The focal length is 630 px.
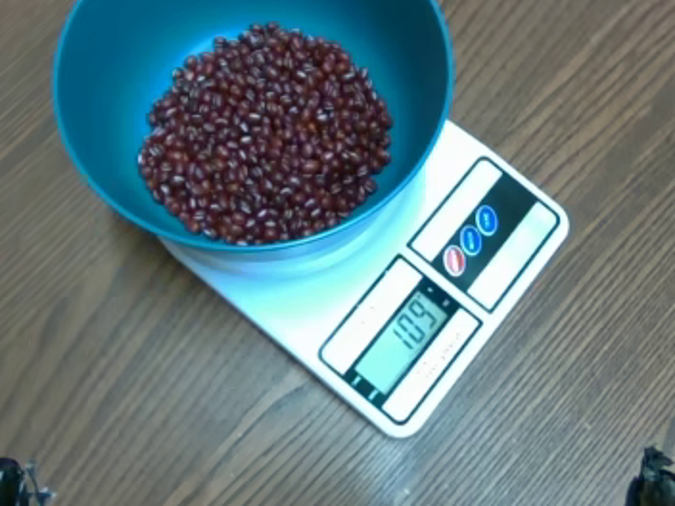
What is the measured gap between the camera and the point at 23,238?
347 millimetres

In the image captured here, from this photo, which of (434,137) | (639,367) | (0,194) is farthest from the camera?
(0,194)

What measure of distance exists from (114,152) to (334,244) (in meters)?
0.112

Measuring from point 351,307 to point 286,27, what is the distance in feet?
0.500

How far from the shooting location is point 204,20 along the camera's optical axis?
12.79 inches

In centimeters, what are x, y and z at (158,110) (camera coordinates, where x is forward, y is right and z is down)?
(31.5, -9.0, -7.2)

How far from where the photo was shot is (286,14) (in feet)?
1.085

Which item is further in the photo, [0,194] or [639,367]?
[0,194]

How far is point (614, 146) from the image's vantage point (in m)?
0.363

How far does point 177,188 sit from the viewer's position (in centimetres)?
29.9

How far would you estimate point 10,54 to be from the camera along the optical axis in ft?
1.266

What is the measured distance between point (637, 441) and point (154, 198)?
26.8 cm

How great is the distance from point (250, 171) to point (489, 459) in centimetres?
18.4

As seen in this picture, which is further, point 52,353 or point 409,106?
point 52,353

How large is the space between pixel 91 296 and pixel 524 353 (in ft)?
0.765

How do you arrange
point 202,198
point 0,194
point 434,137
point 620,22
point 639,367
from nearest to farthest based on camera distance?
1. point 434,137
2. point 202,198
3. point 639,367
4. point 0,194
5. point 620,22

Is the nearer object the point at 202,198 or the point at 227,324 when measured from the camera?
the point at 202,198

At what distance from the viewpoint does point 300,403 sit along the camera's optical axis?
1.036ft

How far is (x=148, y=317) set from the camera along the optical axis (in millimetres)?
331

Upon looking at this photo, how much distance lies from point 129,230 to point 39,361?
8.4 cm

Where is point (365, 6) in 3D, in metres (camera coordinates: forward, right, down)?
(0.310, 0.014, -0.121)

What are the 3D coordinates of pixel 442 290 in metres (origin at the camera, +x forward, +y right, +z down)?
(0.316, 0.053, 0.019)

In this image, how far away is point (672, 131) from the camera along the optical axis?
0.366 meters
